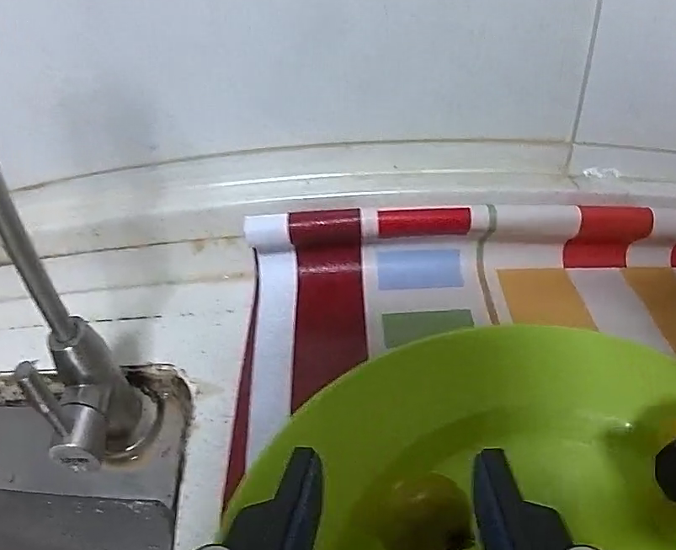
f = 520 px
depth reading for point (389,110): 22.1 cm
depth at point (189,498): 17.6 cm
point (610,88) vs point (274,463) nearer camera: Point (274,463)
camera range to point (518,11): 18.8 cm
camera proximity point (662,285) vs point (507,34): Point (507,34)
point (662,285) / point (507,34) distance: 15.4 cm
